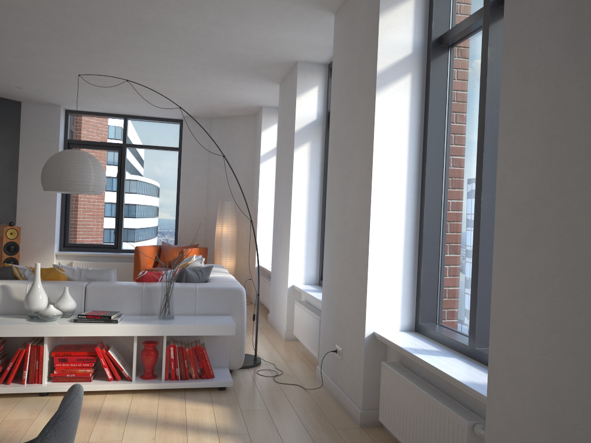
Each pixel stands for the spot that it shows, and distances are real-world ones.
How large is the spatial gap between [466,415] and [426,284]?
1125 mm

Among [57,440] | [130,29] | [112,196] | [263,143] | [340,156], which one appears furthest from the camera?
[112,196]

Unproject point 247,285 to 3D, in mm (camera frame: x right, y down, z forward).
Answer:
(-788, 1052, 8366)

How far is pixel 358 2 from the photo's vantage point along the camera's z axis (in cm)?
366

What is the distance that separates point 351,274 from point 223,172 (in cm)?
552

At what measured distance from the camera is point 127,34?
4.92 metres

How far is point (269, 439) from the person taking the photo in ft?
9.81

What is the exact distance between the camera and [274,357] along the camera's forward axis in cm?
477

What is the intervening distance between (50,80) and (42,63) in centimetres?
82

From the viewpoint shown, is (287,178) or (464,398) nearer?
(464,398)

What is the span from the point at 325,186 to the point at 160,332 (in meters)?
2.55

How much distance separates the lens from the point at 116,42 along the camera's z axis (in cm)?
516

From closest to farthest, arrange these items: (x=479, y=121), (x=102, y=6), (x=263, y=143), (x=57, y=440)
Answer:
(x=57, y=440) → (x=479, y=121) → (x=102, y=6) → (x=263, y=143)

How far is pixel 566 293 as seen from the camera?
1601mm

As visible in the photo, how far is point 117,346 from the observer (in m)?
3.92

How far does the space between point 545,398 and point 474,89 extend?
1900 mm

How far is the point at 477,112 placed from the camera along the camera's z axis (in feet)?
9.70

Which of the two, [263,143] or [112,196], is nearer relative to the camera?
[263,143]

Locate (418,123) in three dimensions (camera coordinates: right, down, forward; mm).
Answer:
(794, -637, 3312)

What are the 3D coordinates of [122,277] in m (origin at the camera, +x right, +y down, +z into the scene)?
(-2.91, 0.95, 8.62)

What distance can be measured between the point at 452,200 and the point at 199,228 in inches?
247

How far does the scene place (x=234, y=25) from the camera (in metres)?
4.56

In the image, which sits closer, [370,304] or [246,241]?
[370,304]
